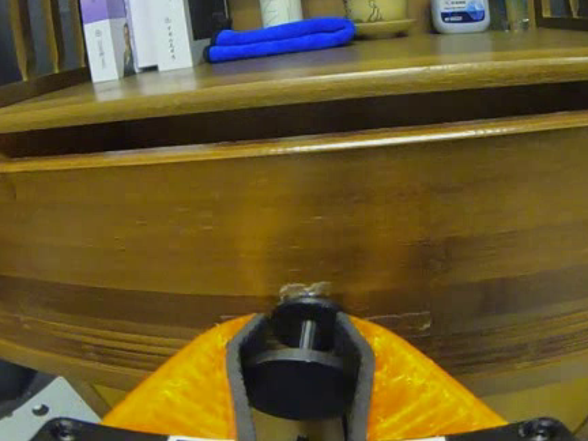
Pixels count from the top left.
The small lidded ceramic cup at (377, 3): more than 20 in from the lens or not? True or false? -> False.
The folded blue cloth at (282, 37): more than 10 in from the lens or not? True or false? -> True.
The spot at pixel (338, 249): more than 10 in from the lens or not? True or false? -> False.
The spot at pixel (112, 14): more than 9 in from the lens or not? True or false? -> True.
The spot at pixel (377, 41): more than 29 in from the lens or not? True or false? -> False.
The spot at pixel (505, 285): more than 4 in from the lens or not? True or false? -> True.
